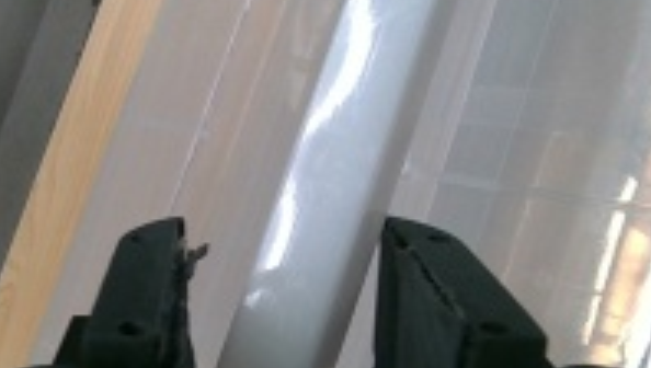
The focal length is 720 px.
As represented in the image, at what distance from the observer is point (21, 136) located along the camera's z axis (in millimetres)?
1520

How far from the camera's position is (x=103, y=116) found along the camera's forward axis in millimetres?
472

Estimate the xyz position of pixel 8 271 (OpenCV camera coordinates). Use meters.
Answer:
(-0.222, 0.060, 0.470)

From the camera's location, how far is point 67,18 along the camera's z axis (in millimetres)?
1564

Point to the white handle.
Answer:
(337, 172)

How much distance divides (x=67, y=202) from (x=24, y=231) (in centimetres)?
4.3

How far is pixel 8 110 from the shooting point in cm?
157.6

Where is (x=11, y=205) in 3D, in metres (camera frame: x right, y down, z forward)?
(-0.679, 0.044, 1.464)

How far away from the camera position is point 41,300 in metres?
0.444

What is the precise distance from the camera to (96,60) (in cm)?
49.5

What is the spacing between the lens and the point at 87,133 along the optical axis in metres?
0.474

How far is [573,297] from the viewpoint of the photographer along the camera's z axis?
0.847ft
